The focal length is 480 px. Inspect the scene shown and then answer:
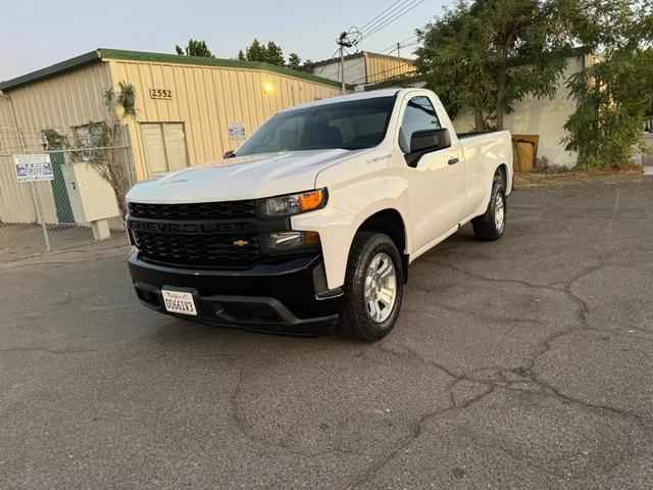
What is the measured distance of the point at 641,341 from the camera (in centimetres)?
340

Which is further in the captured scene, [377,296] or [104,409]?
[377,296]

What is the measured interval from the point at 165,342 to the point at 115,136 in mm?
7965

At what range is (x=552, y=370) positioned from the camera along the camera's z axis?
10.2 ft

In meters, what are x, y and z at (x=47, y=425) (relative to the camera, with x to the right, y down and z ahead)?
(-1.71, 1.10, 2.97)

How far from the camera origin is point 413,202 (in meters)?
4.17

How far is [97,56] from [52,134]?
106 inches

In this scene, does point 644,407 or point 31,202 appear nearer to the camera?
point 644,407

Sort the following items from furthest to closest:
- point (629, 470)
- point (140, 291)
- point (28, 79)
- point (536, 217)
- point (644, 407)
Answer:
1. point (28, 79)
2. point (536, 217)
3. point (140, 291)
4. point (644, 407)
5. point (629, 470)

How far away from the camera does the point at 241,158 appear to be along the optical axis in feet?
14.2

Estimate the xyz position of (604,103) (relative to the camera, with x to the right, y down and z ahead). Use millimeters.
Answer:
(7100, -3609, 12383)

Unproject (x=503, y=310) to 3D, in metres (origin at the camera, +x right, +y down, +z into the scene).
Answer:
(1.53, 0.57, 4.19)

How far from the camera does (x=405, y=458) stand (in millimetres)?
2383

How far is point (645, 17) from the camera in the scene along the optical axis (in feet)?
37.8

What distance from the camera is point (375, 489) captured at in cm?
220

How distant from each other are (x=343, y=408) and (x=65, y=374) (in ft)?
7.33

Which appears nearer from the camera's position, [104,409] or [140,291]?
[104,409]

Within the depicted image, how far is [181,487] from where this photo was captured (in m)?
2.32

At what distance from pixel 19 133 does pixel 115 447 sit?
13.0m

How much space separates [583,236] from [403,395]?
4.91 m

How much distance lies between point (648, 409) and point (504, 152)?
15.5 feet

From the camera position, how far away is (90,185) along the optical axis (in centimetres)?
1013

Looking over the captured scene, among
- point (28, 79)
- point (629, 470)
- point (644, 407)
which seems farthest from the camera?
point (28, 79)
